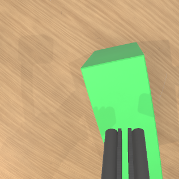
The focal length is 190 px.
What's the camera depth reading for the point at [58, 161], in inches? Leave out the unit.
13.4
Distance from camera: which is greater, the point at [61, 78] or the block at [123, 100]?
point at [61, 78]
Of the point at [56, 98] and the point at [144, 79], is the latter farther from the camera? Yes or no?
No
hey which is further back, the point at [151, 114] or the point at [78, 115]
point at [78, 115]
What's the range from the camera to the point at [127, 139], in inches? Leave out the unit.
7.3
Estimate the real-world distance between the block at [123, 100] and the point at [56, 98]. (Unit: inches) Leave out the unit.
5.7
